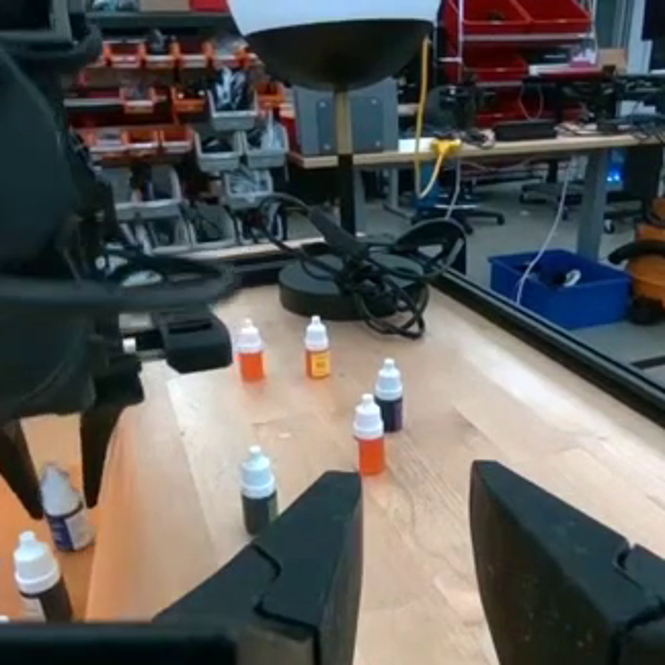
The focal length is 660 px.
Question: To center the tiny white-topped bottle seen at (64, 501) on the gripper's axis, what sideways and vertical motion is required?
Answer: 15.7 cm left; 12.2 cm down

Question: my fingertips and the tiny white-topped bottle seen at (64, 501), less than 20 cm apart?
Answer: no

